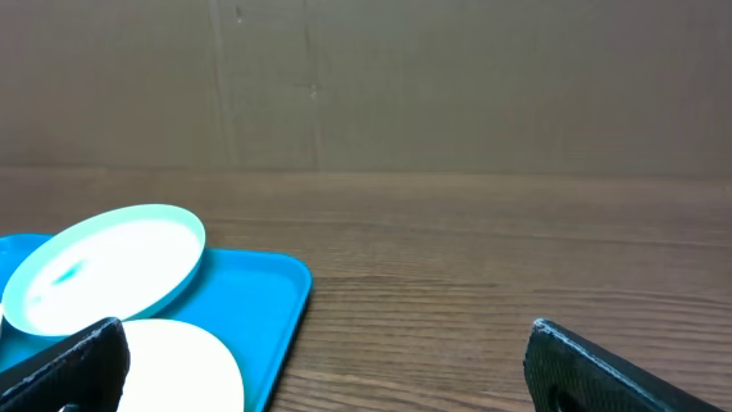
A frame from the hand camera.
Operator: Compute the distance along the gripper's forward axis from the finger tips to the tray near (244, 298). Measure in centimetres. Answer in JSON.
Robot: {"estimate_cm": 23.9}
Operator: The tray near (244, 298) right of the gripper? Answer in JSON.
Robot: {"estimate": false}
